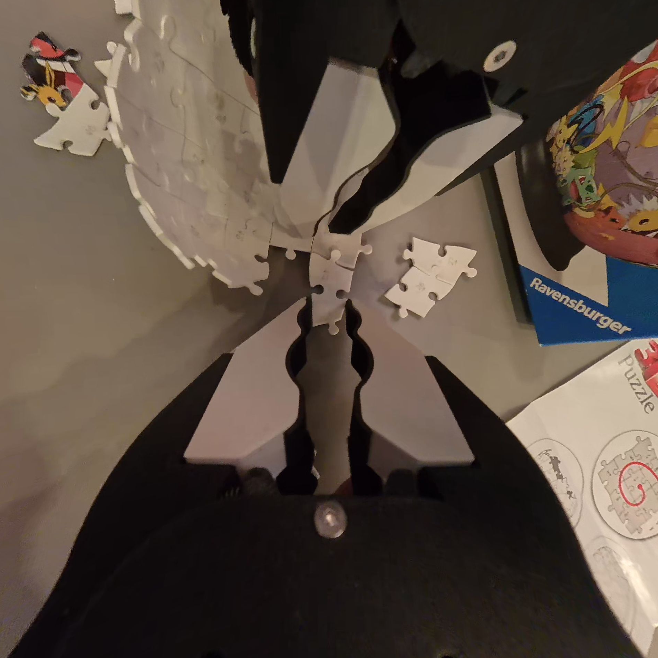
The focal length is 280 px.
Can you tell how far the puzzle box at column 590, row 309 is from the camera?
13.3 cm
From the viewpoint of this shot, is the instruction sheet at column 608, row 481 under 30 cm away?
yep
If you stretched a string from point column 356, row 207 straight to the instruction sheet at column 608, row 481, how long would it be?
21.8 cm
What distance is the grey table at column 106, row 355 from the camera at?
14.2 cm
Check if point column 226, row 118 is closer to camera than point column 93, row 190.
yep
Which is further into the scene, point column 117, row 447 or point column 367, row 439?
point column 117, row 447
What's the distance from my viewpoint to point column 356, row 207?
13.0 cm
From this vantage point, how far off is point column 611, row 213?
12.1 cm
